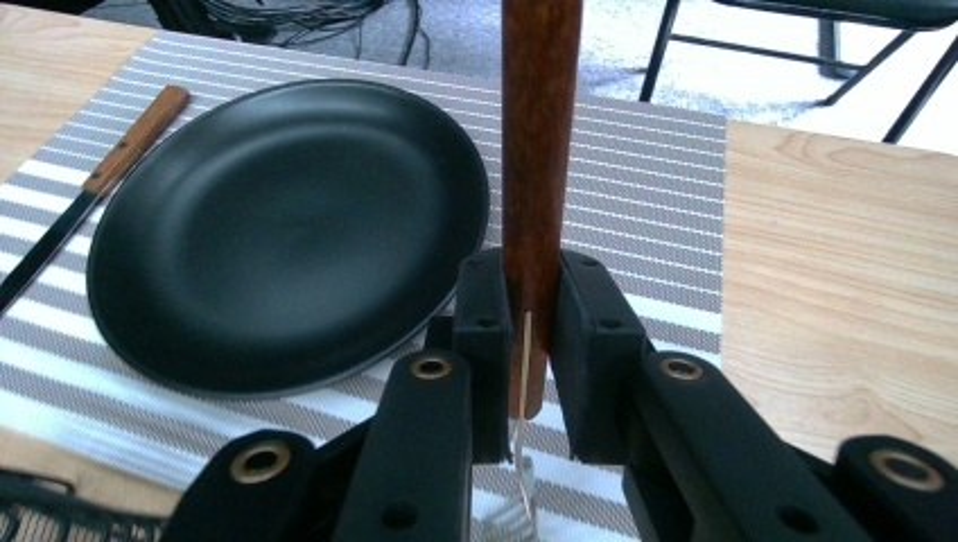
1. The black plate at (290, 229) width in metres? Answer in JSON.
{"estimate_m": 0.206}
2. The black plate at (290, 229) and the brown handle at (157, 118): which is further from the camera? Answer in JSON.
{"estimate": "brown handle"}
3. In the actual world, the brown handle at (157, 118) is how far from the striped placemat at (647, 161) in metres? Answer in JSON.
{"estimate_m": 0.330}
